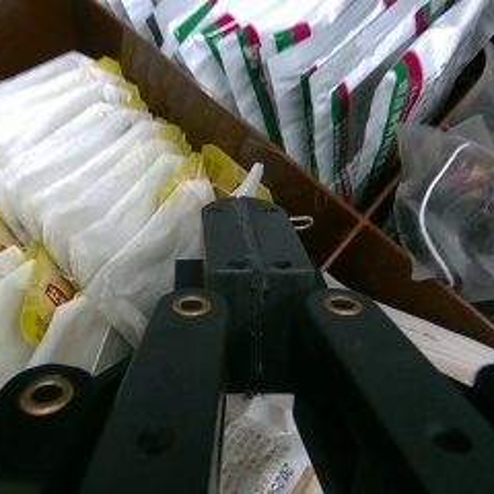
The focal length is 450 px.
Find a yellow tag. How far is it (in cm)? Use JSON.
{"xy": [48, 293], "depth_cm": 12.8}
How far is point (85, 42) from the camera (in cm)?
16.2
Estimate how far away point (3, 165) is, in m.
0.133
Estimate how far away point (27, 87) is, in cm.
14.5
